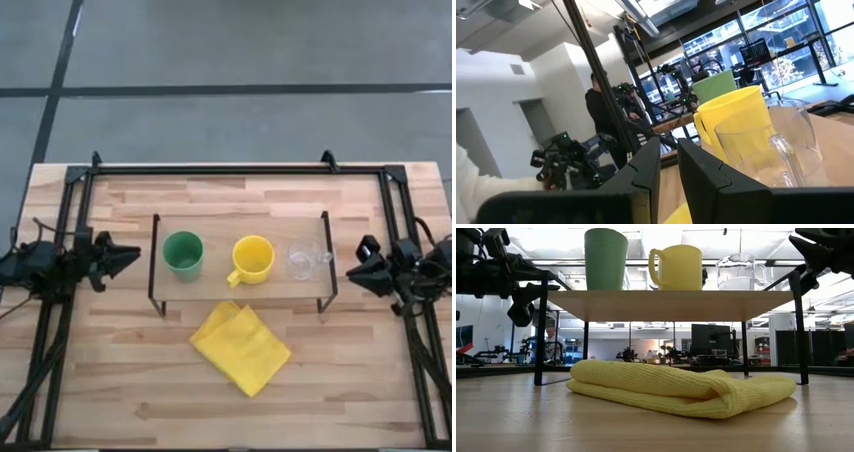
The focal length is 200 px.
Quick one: depth of point (558, 76)?
A) 27.0 ft
B) 13.0 ft
B
Determine the distance from point (724, 21) to point (575, 71).
A) 6.1 ft
B) 10.9 ft
B
what's the real distance point (775, 12) to point (702, 186)
A) 57.7 ft
B) 17.3 ft
C) 31.6 ft
D) 105.6 ft
B
How far off is point (724, 21) from whoever took this picture?
A) 9.2 ft
B) 14.5 ft
C) 22.8 ft
B
From this vantage point, how far off is point (751, 16)?
A) 14.1 ft
B) 7.1 ft
A
Between point (586, 13) and point (558, 76), how far is it?
A) 8.6 ft
B) 4.4 ft
B
Assess if point (586, 13) is at a larger distance from the camera than point (775, 12).
A) Yes
B) No
B
